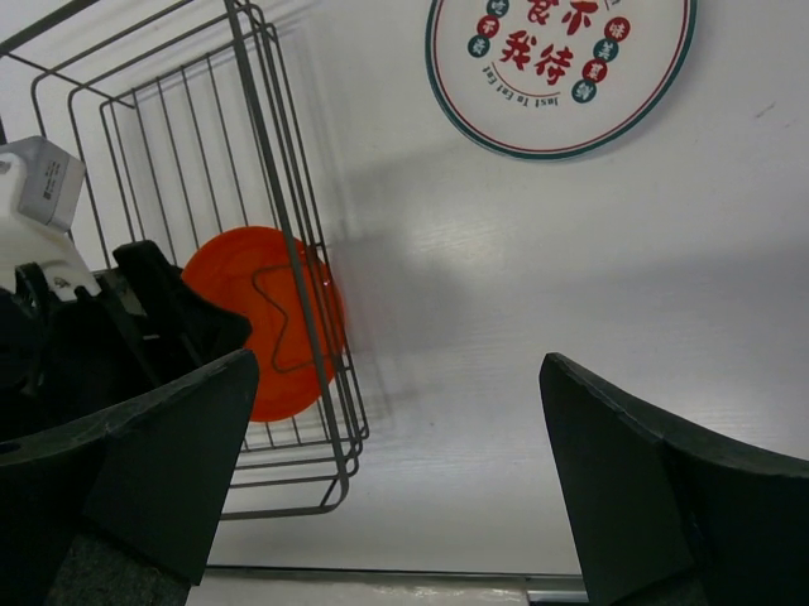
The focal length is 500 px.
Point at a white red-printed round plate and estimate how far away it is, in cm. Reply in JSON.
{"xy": [537, 78], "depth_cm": 36.3}
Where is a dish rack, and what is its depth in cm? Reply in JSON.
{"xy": [181, 125], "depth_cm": 47.6}
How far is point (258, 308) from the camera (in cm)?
37.7
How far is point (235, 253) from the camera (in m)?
0.365
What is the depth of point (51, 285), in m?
0.234
